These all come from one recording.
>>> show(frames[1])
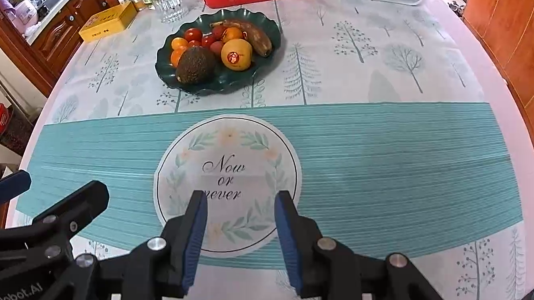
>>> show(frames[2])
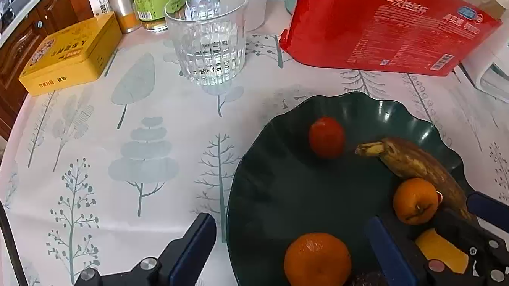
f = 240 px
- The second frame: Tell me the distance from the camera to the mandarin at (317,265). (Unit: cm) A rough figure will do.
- approx. 14 cm
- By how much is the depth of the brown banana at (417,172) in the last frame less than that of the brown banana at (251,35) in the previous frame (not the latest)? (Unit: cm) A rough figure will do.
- 23 cm
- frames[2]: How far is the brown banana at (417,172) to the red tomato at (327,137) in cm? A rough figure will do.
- approx. 9 cm
